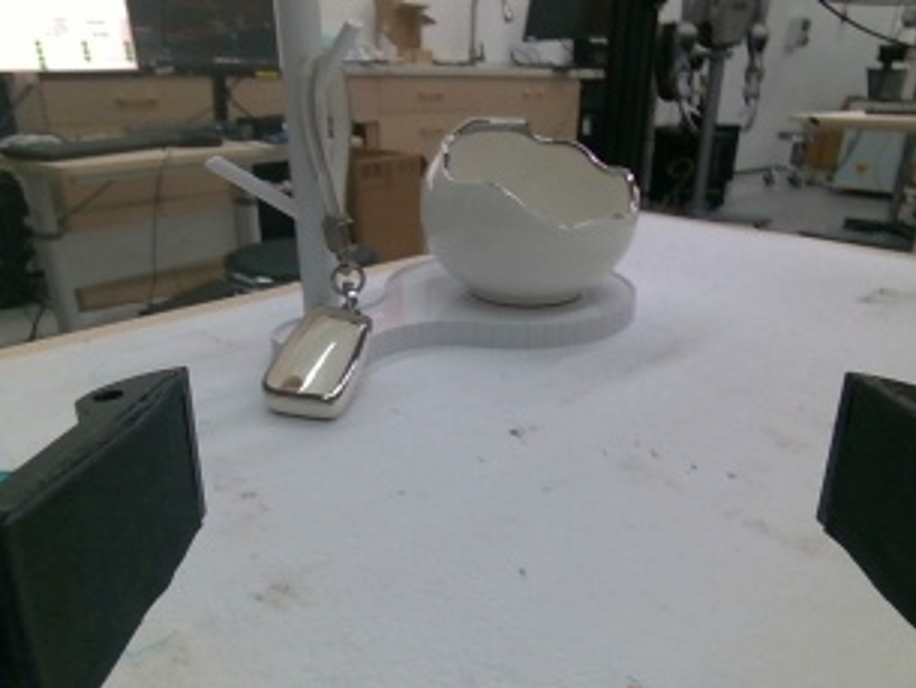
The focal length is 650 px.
Query: How broad is the bowl?
Result: around 13 cm
Query: The bowl is how far from the camera?
Result: around 37 cm
Query: Guess how far the car key fob is from the lens.
Result: around 30 cm
Query: What does the car key fob measure across?
Result: around 4 cm
